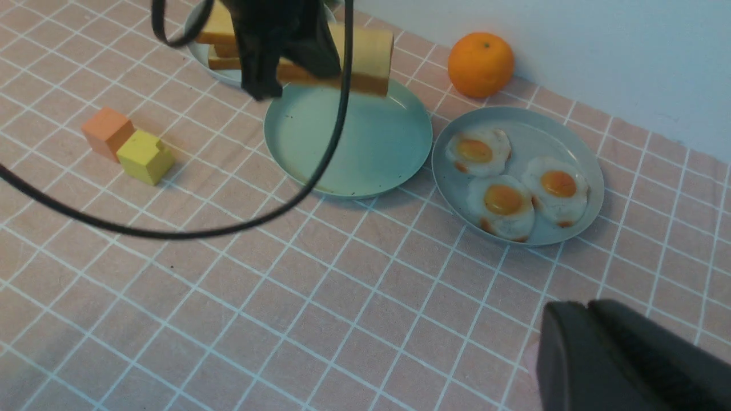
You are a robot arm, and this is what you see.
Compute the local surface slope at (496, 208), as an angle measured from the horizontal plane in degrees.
8
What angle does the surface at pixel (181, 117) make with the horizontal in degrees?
0
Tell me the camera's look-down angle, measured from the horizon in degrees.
56
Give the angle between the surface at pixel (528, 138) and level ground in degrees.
2
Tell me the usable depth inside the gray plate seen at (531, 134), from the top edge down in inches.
0.6
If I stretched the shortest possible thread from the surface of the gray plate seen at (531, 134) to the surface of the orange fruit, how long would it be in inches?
0.9
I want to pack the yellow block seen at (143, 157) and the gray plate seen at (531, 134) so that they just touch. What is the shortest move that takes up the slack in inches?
10.7
